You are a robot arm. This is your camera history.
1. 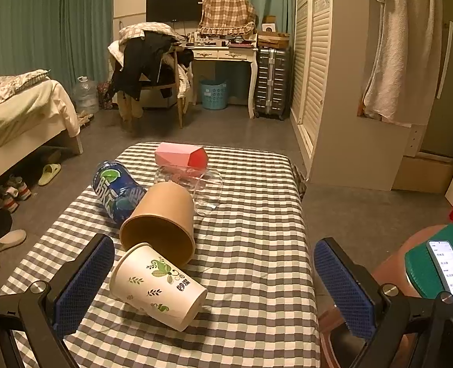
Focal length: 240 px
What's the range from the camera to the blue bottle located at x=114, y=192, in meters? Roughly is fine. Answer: The blue bottle located at x=114, y=192 has a depth from the camera of 0.3 meters.
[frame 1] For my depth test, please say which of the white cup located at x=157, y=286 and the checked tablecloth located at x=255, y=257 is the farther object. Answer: As for the white cup located at x=157, y=286 and the checked tablecloth located at x=255, y=257, the farther away is the checked tablecloth.
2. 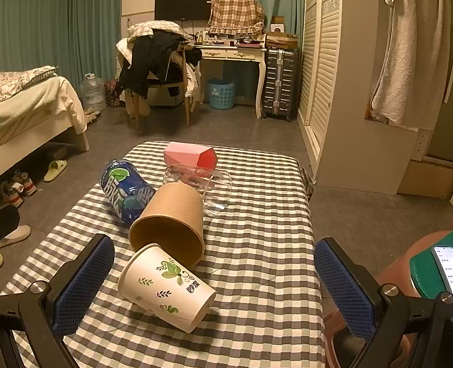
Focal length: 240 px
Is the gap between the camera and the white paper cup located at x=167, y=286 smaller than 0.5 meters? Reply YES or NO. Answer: YES
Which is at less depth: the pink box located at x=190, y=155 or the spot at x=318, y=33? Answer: Between the pink box located at x=190, y=155 and the spot at x=318, y=33, the lens is nearest to the pink box located at x=190, y=155.
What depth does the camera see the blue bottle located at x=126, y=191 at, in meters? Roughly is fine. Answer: The blue bottle located at x=126, y=191 appears at a camera distance of 0.3 meters.
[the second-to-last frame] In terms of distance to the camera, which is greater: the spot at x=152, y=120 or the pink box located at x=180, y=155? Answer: Ranking the spot at x=152, y=120 and the pink box located at x=180, y=155 by depth, the farther comes out as the spot at x=152, y=120.
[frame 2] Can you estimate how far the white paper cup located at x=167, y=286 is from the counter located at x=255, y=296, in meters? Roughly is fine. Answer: As the crow flies, the counter located at x=255, y=296 to the white paper cup located at x=167, y=286 is 0.1 meters.
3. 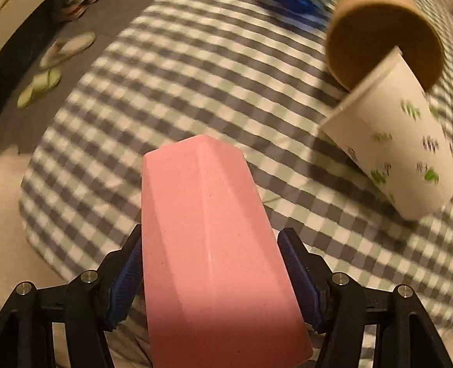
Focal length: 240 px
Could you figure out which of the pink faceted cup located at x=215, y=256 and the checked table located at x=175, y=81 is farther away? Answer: Of the pink faceted cup located at x=215, y=256 and the checked table located at x=175, y=81, the camera is farther from the checked table.
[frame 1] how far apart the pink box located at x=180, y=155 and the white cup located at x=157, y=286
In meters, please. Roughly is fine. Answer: distance from the pink box located at x=180, y=155 to the white cup located at x=157, y=286 is roughly 0.3 meters
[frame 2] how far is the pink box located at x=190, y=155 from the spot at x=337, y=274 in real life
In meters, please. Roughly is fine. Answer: Straight-line distance, the spot at x=337, y=274 to the pink box located at x=190, y=155: 0.4 meters.
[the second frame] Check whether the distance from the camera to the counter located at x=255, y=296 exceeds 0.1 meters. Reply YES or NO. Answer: YES
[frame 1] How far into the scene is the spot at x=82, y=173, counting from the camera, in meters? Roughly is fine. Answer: The spot at x=82, y=173 has a depth from the camera of 1.3 meters.
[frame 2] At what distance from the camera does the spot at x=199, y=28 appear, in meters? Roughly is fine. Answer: By my estimate, the spot at x=199, y=28 is 2.2 meters from the camera.
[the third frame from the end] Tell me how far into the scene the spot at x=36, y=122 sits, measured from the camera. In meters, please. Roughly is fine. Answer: In camera coordinates, the spot at x=36, y=122 has a depth of 1.1 meters.
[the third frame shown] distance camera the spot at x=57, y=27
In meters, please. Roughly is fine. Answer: Seen from the camera, the spot at x=57, y=27 lies at a depth of 0.8 meters.
